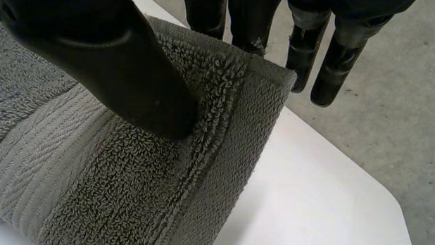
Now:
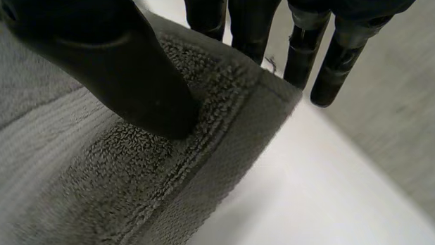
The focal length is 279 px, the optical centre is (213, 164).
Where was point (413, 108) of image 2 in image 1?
[363, 82]
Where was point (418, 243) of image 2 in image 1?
[382, 198]
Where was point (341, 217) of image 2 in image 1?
[318, 180]
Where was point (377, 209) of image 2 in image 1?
[346, 173]
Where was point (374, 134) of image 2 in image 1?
[334, 109]
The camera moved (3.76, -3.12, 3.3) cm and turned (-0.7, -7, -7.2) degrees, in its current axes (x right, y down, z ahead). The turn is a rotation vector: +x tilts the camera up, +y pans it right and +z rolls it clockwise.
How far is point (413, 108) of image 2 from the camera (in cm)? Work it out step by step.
Same point in image 1: (363, 82)
Lens distortion: small
With the camera's turn undone = (363, 82) rotated by (0.7, 7, 7.2) degrees = (421, 95)
Parallax in y = 95 - 108 = -13 px
Pixels from centre = 95 - 164 = -69 px
Depth = (focal length * move down - pixels from centre * move ahead) / parallax = (279 * (-3.12) - (-69) * 3.3) / (-13) = (-870.48 - (-227.7)) / (-13) = -642.78 / (-13) = 49.4 cm
